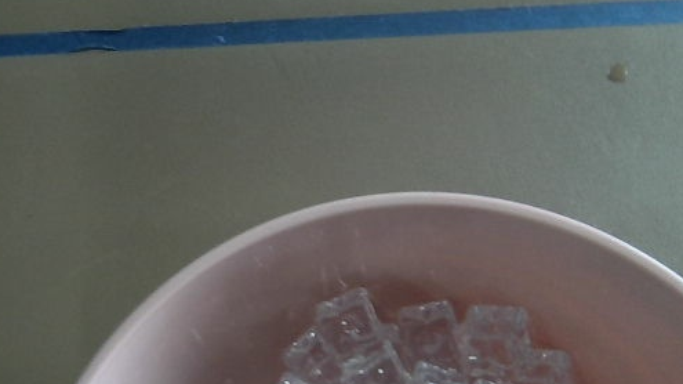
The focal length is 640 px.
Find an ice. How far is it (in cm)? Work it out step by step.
Position in the image: (425, 323)
Opposite edges: (425, 303), (429, 363)
Size in the image = sqrt((429 - 425)**2 + (363 - 303)**2) = 60 px
Actual size ~ 2.0 cm
Distance = focal length * actual size / size in the image = 640 * 2.0 / 60 = 21.3 cm
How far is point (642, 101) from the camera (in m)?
0.26
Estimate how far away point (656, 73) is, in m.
0.26
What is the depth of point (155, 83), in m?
0.27
